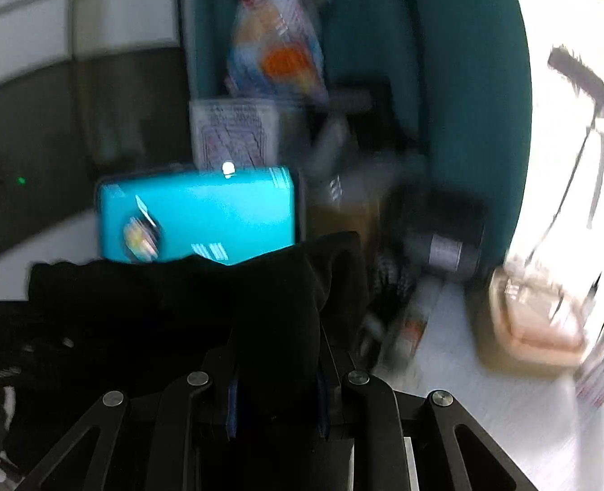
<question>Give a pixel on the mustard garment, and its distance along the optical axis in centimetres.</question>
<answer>Mustard garment not found</answer>
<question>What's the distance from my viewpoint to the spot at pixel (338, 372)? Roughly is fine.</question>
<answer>Approx. 9 cm</answer>
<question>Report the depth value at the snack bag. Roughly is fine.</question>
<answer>Approx. 31 cm</answer>
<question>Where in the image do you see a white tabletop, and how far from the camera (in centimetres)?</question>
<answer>(482, 397), 21 cm</answer>
